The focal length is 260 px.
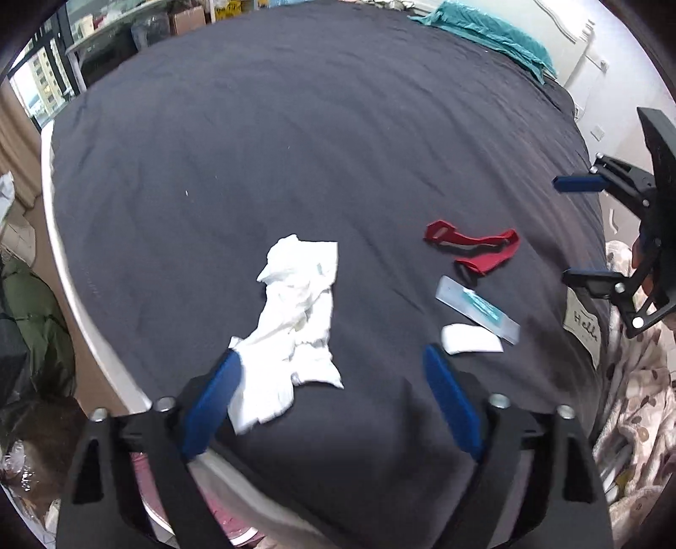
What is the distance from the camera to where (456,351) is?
0.511ft

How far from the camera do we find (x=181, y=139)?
0.699ft

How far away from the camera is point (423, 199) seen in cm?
20.5

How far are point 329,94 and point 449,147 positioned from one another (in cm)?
16.2

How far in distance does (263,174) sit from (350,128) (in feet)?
0.361

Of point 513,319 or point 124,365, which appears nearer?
point 124,365

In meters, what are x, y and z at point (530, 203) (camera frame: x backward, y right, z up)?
(-0.227, 0.225, 0.093)

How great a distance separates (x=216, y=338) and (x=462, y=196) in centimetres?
23.3

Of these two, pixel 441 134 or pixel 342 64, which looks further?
pixel 342 64

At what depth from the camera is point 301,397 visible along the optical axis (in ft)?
0.428

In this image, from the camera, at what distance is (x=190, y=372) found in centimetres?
11.9

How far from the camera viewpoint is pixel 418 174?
21.7 cm

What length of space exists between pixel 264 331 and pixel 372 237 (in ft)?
0.332

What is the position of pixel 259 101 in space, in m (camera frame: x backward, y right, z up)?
(-0.250, -0.091, 0.220)

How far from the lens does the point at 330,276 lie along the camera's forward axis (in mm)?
158

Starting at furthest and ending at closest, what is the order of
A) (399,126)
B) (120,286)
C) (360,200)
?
(399,126), (360,200), (120,286)

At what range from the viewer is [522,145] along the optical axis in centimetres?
28.9
